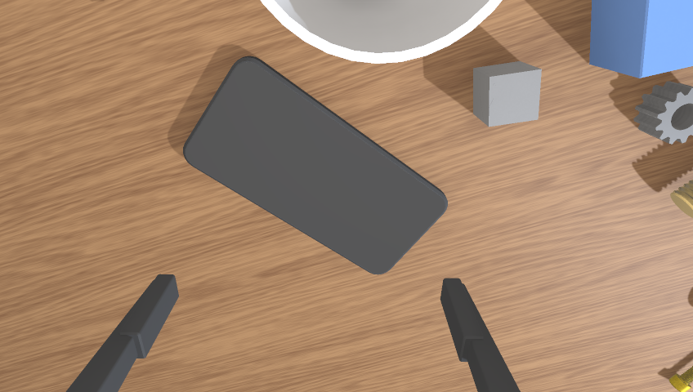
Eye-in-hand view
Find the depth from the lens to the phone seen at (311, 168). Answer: 0.231 m
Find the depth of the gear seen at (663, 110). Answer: 0.217 m
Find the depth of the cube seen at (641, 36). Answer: 0.177 m
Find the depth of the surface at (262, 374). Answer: 0.313 m
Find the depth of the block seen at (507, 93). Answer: 0.200 m
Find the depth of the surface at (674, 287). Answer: 0.292 m
